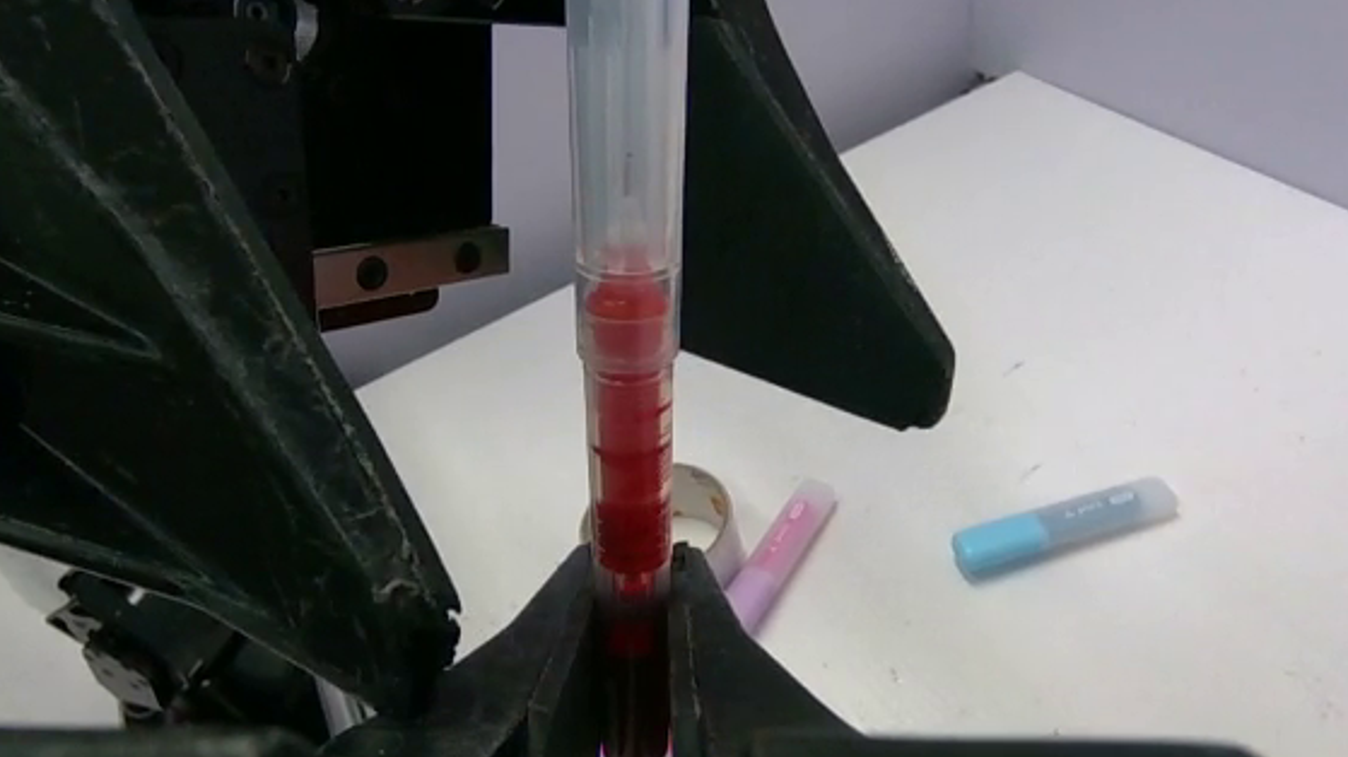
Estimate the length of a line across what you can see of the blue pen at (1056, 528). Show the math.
Real size ≈ 12.5 cm
Edges: (957, 557), (1175, 495)
Size in pixels = sqrt((1175 - 957)^2 + (557 - 495)^2) = 227 px
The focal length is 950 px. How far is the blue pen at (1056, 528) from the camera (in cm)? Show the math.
Distance = focal length * real size / size in pixels = 950 * 12.5 / 227 = 52.3 cm
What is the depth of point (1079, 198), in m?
0.698
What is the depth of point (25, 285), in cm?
9.3
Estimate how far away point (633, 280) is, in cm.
9.7
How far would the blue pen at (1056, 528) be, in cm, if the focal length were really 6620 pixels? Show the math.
Distance = focal length * real size / size in pixels = 6620 * 12.5 / 227 = 364.5 cm
